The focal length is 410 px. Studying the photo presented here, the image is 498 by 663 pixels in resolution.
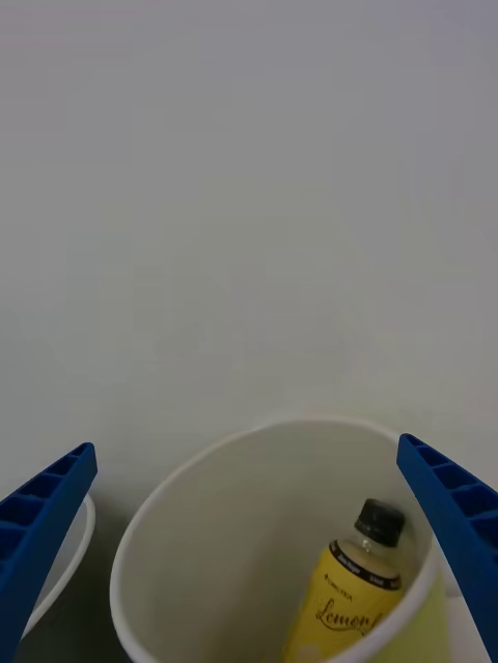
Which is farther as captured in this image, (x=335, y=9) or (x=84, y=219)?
(x=84, y=219)

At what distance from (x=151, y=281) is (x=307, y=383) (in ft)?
0.489

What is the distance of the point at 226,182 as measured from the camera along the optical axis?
297 mm

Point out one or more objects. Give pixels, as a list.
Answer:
- yellow bottle (356, 599)

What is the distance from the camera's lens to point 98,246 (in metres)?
0.314

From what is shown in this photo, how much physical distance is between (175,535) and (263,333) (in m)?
0.169

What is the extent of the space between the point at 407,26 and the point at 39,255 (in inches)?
12.00

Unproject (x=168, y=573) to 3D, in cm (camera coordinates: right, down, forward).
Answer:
(-5.7, 17.5, 29.2)

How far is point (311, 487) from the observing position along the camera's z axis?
338 mm

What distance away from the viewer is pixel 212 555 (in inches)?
12.72

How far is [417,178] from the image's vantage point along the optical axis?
0.283 metres

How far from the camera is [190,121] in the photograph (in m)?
0.288

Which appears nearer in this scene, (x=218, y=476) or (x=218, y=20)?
(x=218, y=20)

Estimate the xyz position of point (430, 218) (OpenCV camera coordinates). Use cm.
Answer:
(13.0, -8.2, 28.9)

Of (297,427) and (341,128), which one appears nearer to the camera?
(341,128)

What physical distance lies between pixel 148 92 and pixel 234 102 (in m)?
0.061

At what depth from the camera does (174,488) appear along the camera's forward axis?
32.1 centimetres

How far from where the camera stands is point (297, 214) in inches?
11.68
